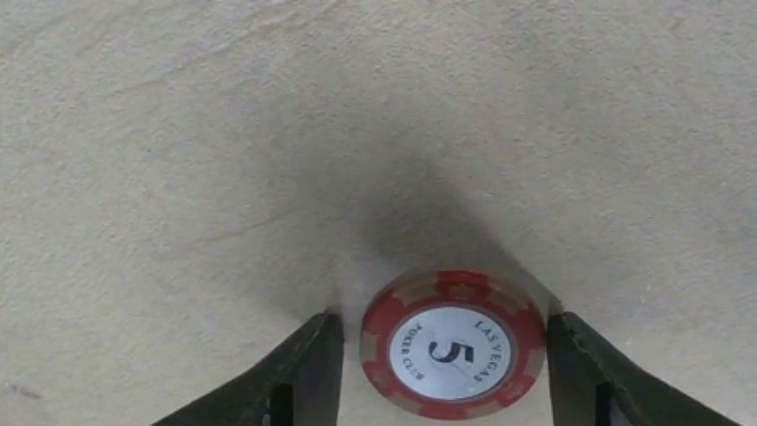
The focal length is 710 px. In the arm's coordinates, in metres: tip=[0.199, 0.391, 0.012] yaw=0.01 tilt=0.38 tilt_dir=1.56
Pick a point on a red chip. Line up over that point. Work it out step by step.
Red chip: at (451, 323)
Spot straight below the gripper: (444, 325)
Error right in the image ~ 0.002 m
Error up in the image ~ 0.004 m
Image right, in the arm's axes = (cos(yaw), sin(yaw)) = (cos(0.01), sin(0.01)) = (1.000, 0.010)
Image up, in the arm's axes = (-sin(yaw), cos(yaw)) = (-0.010, 1.000)
Move = error right * image right + error up * image up = 0.002 * (1.000, 0.010) + 0.004 * (-0.010, 1.000) = (0.002, 0.004) m
New position = tip + move = (0.199, 0.391) + (0.002, 0.004) = (0.201, 0.395) m
Distance to move = sqrt(0.002**2 + 0.004**2) = 0.004 m
Lined up already (within 0.02 m)? 0.004 < 0.02, so yes
